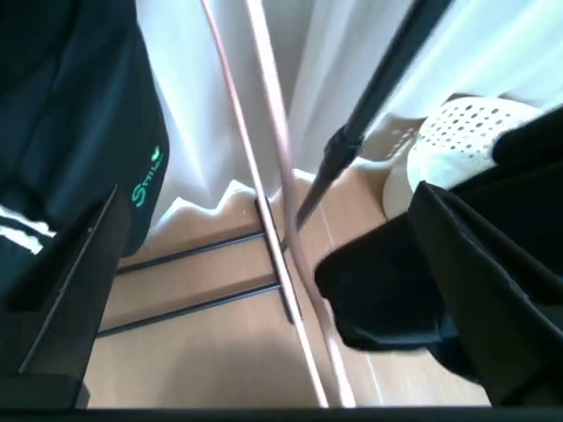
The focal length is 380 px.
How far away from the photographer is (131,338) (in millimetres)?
1097

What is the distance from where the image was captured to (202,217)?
4.030 ft

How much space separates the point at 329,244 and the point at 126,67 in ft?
3.155

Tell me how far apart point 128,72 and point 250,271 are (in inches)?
34.78

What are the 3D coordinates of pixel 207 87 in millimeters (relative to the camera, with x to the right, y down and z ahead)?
(-127, -210, 643)

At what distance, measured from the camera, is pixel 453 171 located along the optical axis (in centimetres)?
131.2

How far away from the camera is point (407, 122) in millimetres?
1056

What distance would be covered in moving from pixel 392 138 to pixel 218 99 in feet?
2.021

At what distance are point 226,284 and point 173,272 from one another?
0.562ft

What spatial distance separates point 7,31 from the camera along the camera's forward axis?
25.5 cm

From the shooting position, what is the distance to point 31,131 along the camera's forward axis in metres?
0.306

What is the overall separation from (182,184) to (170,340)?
46.6 cm

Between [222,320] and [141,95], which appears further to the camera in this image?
[222,320]

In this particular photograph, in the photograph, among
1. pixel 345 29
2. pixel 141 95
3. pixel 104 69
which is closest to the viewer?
pixel 104 69

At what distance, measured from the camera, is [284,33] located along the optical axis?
554 millimetres

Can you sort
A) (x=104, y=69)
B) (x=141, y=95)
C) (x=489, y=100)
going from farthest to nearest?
(x=489, y=100)
(x=141, y=95)
(x=104, y=69)

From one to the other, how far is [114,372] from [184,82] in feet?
2.925

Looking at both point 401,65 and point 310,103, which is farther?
point 310,103

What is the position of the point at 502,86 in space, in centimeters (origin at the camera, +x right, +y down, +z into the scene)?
(54.9, -31.3, 101.2)

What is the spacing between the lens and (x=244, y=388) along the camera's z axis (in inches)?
43.10

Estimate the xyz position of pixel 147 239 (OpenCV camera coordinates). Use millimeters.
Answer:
(-427, 91, 1184)

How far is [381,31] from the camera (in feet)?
2.175

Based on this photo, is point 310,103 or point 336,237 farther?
point 336,237
